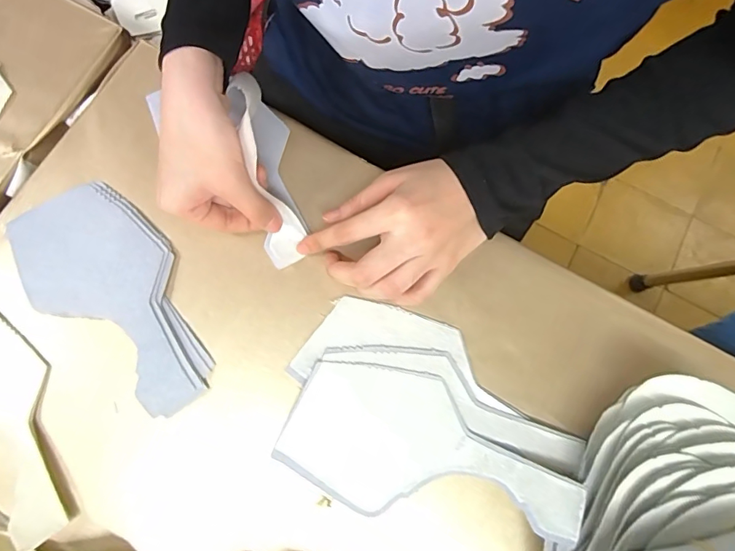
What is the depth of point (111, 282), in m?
0.34
